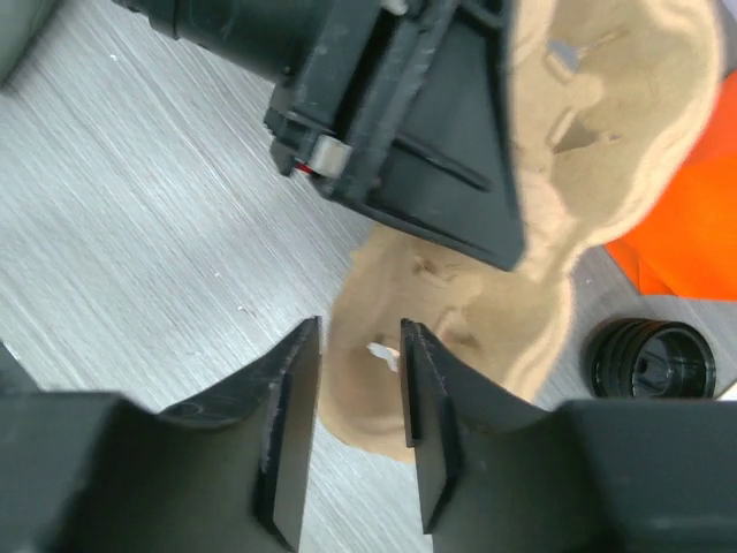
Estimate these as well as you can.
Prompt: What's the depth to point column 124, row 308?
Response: 38.1 cm from the camera.

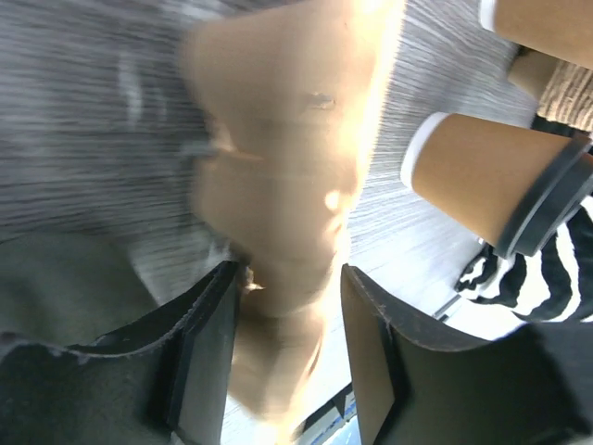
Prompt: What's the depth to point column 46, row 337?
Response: 10.1 cm from the camera.

